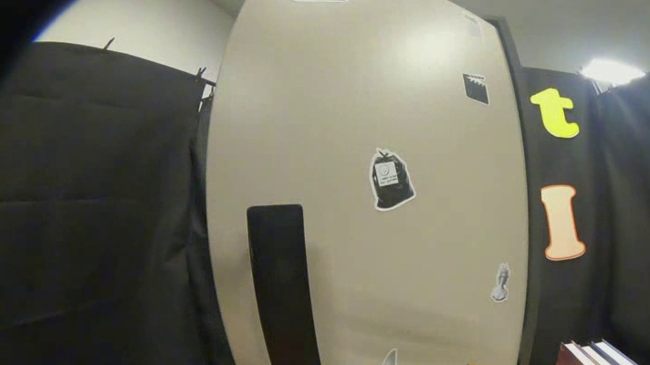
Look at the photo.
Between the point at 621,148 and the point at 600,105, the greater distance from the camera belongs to the point at 600,105.
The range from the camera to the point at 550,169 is 84 centimetres.
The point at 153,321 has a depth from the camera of 79 centimetres.
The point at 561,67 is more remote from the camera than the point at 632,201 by 39 centimetres.
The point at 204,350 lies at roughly 89 centimetres from the camera.
